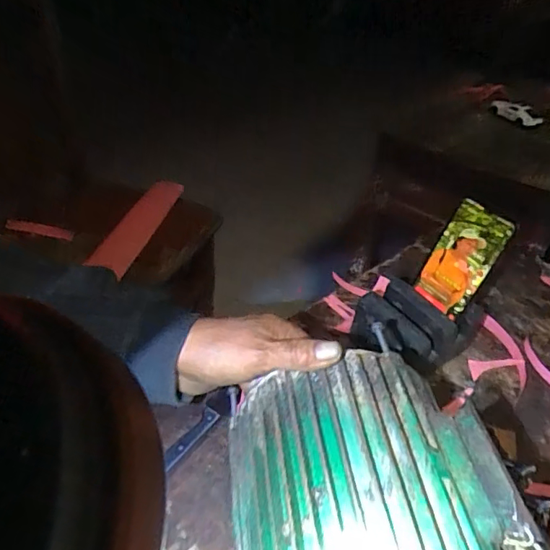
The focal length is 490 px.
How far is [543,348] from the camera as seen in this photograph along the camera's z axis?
0.649 metres

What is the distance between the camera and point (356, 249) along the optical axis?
1.139m

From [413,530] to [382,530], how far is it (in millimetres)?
18

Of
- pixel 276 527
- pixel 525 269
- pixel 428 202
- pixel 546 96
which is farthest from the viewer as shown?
pixel 546 96

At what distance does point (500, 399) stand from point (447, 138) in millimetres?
461

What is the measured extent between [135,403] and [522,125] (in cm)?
85.7

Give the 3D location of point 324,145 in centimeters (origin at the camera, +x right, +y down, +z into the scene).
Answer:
(10.0, -26.2, 99.0)

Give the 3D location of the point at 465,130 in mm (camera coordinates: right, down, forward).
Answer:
(341, -259, 874)

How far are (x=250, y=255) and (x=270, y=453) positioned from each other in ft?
3.189

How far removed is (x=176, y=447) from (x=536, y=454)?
394mm

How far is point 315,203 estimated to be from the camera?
111.0 centimetres

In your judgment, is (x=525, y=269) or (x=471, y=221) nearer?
(x=471, y=221)

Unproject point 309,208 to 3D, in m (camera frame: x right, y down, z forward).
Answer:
(0.080, -0.153, 1.134)

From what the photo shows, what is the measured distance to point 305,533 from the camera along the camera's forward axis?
31.0 centimetres

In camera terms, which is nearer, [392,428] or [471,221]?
[392,428]

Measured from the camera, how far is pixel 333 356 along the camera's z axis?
376 millimetres

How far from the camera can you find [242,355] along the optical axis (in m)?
0.367

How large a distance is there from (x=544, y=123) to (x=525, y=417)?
0.611 meters

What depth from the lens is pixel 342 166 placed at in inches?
39.50

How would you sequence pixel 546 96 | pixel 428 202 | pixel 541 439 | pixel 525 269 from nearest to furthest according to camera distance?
1. pixel 541 439
2. pixel 525 269
3. pixel 428 202
4. pixel 546 96

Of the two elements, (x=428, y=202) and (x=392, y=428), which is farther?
(x=428, y=202)

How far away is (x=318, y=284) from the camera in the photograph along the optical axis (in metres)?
1.274

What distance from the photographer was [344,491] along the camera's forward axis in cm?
32.2
